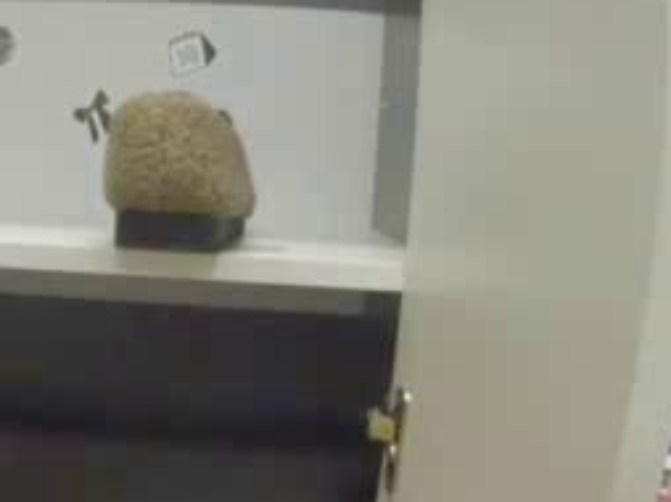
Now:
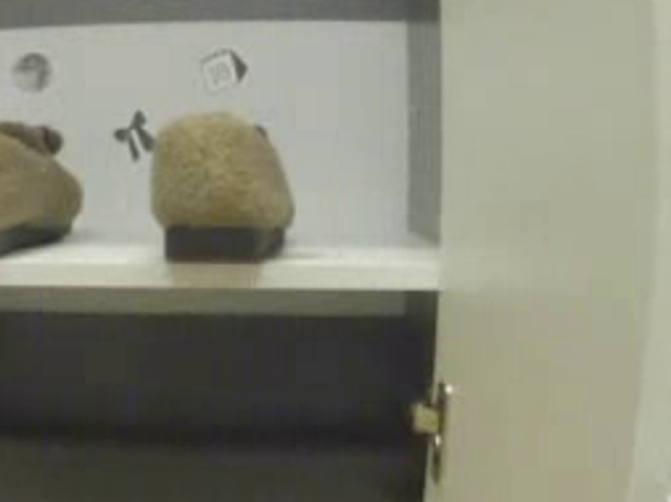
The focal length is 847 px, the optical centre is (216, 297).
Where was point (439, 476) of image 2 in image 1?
[393, 486]
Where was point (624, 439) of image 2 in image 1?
[611, 442]
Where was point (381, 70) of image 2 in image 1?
[354, 61]
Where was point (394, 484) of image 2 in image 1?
[343, 492]
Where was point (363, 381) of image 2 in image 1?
[314, 384]
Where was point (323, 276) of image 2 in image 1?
[281, 270]
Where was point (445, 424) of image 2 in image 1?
[401, 432]
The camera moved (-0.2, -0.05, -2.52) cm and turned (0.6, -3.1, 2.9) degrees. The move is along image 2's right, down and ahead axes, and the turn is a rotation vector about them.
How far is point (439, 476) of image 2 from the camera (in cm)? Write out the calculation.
Same point in image 1: (393, 486)
Lens distortion: too large to triangulate
Depth ~ 44.8 cm
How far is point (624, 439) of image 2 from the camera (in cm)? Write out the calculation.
Same point in image 1: (611, 442)
Lens distortion: too large to triangulate
Depth ~ 22.6 cm
